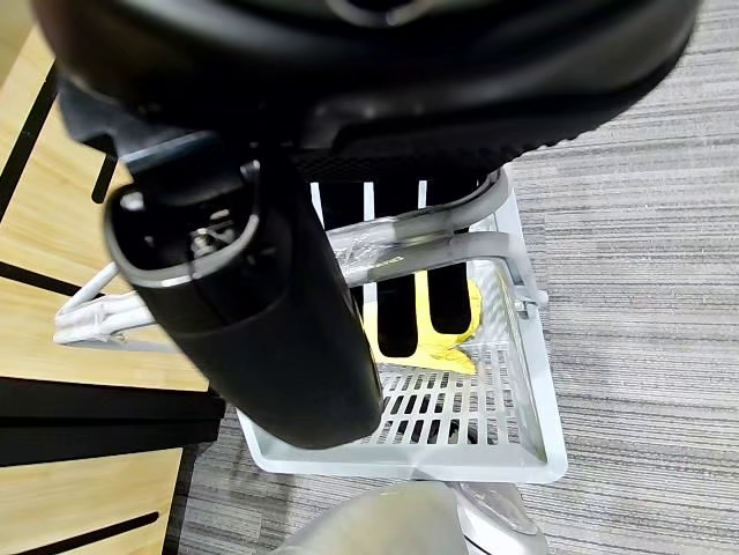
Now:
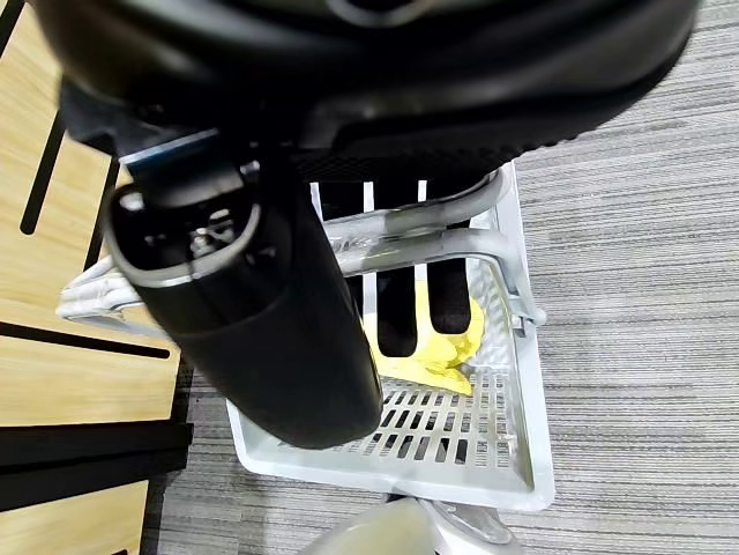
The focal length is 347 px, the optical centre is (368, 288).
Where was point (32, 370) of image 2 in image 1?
hidden
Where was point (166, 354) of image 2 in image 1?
hidden
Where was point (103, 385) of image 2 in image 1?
[151, 353]
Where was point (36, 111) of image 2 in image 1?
hidden
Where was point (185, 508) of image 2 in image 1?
[213, 479]
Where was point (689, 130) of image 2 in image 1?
out of view
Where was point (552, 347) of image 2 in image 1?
[594, 357]
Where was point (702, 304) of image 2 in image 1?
out of view
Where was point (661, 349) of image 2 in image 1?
[709, 369]
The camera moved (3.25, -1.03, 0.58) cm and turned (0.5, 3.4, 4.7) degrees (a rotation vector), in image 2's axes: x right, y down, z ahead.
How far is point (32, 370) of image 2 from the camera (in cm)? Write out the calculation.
Match in image 1: hidden, so can't triangulate
Estimated depth: about 43.1 cm
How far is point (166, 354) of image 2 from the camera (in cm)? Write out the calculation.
Match in image 1: hidden, so can't triangulate
Estimated depth: about 63.0 cm
